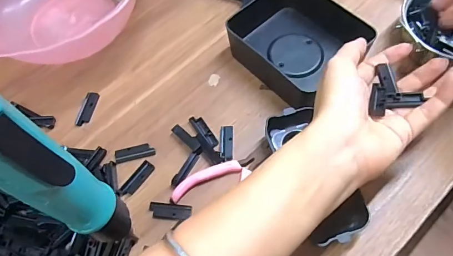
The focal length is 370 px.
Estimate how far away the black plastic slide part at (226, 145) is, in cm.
33.0
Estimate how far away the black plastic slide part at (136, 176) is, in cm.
32.1
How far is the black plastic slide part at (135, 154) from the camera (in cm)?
33.3
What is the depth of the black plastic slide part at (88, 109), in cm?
35.7
